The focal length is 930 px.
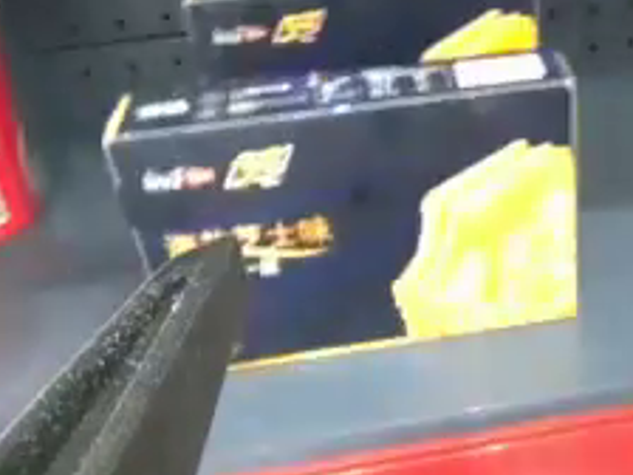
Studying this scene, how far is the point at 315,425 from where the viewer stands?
1.183 feet

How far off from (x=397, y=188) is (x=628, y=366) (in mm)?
117

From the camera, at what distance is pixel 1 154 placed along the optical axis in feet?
1.651

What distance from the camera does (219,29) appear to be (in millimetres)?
460

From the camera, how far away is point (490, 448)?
34.9 cm

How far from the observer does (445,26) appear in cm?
45.0

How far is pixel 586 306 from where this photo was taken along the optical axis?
0.386m

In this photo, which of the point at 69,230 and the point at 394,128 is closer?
the point at 394,128

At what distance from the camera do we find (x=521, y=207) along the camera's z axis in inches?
13.78

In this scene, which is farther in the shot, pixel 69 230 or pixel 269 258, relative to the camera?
pixel 69 230

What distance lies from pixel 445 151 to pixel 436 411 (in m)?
0.100

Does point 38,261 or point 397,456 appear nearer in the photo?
point 397,456

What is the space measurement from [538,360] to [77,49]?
36.7cm

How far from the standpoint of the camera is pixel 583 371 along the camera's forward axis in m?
0.355

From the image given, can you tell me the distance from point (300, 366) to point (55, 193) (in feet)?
0.717

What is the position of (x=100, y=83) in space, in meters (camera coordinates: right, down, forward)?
(-0.125, -0.092, 0.615)

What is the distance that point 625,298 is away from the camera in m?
0.385

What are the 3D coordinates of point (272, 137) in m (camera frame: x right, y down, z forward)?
(-0.013, -0.034, 0.338)

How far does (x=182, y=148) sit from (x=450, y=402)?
136 mm

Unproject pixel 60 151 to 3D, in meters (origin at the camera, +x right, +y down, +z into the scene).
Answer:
(-0.143, -0.048, 0.589)

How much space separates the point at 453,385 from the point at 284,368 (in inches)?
2.85
